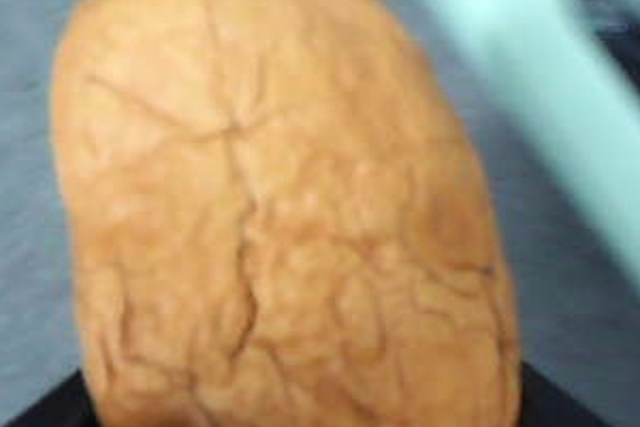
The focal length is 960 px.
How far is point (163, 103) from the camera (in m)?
0.099
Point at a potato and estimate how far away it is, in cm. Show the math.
Location: (295, 314)
Edge pixels: (81, 335), (509, 277)
Span in pixels = sqrt((509 - 81)^2 + (335 - 277)^2) = 432 px
Physical span ≈ 4.6 cm
Depth = focal length * physical span / span in pixels = 960 * 4.6 / 432 = 10.2 cm
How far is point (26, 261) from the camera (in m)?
0.270
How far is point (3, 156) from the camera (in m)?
0.275
